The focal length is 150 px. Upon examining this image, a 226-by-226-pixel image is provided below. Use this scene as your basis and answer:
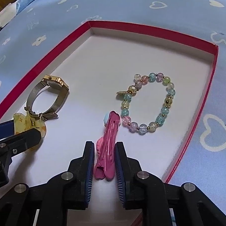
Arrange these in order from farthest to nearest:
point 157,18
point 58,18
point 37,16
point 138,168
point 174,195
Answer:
point 37,16 → point 58,18 → point 157,18 → point 138,168 → point 174,195

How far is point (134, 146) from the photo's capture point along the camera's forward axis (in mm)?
135

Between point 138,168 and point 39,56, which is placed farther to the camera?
point 39,56

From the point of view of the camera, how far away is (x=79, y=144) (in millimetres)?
149

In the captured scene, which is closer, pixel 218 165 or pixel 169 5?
pixel 218 165

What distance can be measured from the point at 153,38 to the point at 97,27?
0.336ft

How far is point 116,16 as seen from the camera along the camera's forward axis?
26.4 cm

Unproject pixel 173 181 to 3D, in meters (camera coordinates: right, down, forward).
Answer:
(0.050, 0.056, 0.111)

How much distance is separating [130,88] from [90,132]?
0.205ft

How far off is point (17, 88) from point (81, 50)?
0.387ft

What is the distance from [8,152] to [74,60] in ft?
0.55

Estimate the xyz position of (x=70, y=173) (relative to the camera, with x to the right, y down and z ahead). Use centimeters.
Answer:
(-2.3, 3.5, 8.1)

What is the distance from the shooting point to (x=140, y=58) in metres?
0.19

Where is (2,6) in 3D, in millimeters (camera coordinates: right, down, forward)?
(-850, -835, 749)

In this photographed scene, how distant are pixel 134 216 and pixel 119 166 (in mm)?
51

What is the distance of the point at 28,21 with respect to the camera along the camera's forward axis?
444 mm

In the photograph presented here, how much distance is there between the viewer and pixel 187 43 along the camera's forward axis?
6.42 inches

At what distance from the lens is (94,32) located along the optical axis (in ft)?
0.80

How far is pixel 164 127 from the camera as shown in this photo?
0.448 ft

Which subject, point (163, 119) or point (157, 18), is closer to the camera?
point (163, 119)

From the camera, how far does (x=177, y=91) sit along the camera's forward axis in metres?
0.15

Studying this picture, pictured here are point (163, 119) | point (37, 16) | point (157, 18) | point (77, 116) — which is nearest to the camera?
point (163, 119)

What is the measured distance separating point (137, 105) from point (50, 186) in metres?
0.11
